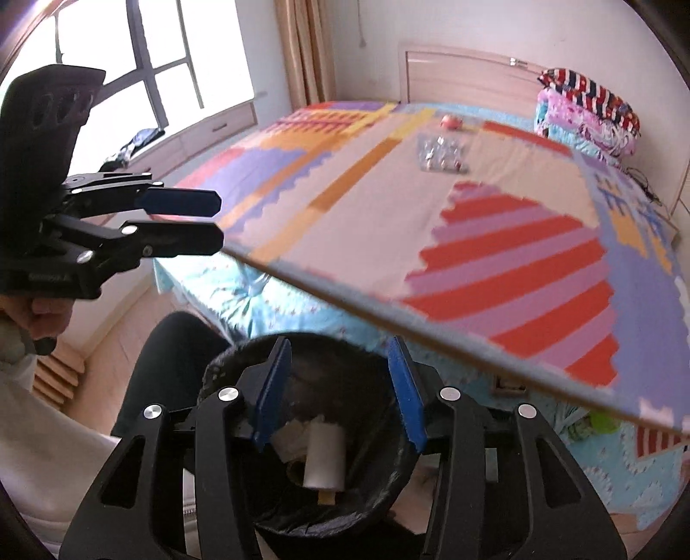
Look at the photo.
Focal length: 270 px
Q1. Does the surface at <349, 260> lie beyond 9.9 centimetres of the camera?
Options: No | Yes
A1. Yes

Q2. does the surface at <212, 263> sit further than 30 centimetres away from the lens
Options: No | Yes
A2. Yes

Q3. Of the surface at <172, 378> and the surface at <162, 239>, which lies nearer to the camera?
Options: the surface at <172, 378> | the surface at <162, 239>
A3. the surface at <162, 239>

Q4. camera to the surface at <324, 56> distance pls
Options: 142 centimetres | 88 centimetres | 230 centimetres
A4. 142 centimetres

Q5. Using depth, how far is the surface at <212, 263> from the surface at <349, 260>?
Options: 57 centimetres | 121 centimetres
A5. 57 centimetres

